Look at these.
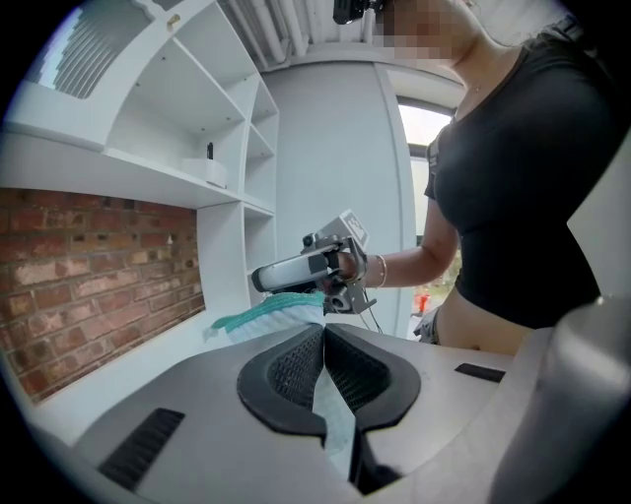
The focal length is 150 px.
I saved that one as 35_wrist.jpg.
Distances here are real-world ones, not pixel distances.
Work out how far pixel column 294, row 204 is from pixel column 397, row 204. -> 63.3 cm
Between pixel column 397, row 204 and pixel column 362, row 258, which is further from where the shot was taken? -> pixel column 397, row 204
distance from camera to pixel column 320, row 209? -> 85.8 cm
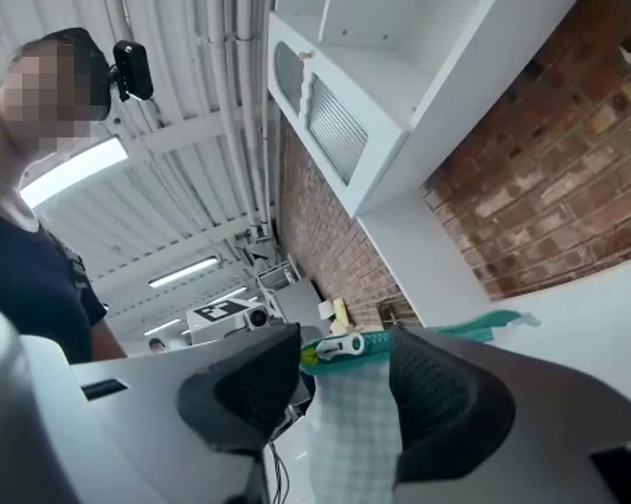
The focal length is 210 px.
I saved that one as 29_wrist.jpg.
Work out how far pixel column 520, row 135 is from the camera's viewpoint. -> 29.5 cm
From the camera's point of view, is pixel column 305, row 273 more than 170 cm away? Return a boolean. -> true
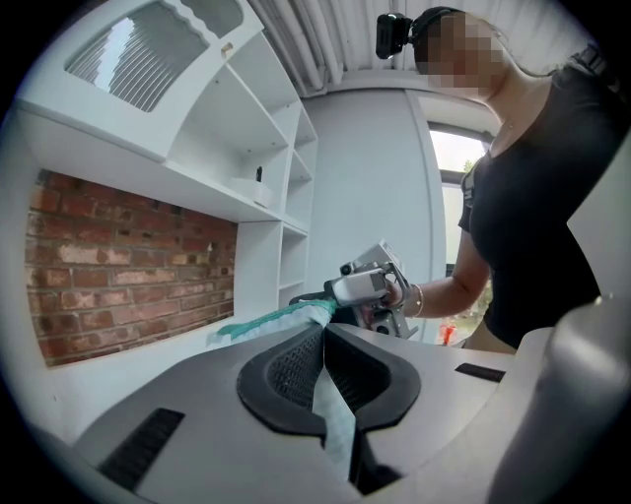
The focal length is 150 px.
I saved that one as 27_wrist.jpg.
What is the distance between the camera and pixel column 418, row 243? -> 80.9 cm
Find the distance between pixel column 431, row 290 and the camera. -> 24.0 cm
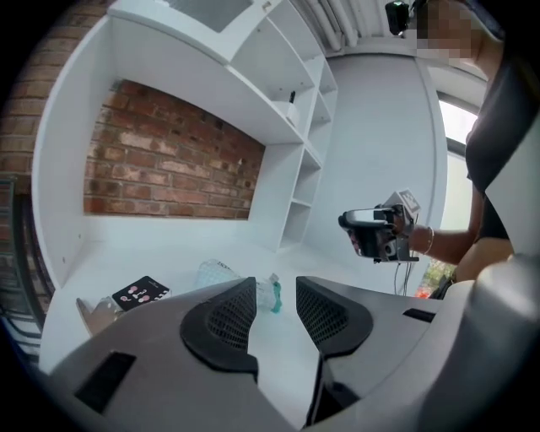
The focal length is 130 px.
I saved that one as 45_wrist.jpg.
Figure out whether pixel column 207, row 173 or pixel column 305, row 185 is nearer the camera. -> pixel column 207, row 173
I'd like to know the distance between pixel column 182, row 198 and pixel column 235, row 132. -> 40.8 cm
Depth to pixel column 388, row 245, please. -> 20.1 cm
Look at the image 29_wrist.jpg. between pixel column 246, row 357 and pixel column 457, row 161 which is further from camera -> pixel column 457, row 161
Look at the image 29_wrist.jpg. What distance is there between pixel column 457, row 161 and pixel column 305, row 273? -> 280.6 cm
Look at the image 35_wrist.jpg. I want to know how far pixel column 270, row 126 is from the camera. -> 69.3 cm
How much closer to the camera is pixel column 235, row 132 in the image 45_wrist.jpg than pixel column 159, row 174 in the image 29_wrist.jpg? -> 135.1 cm
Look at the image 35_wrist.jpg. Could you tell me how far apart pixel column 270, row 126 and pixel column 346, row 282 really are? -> 97.0 cm
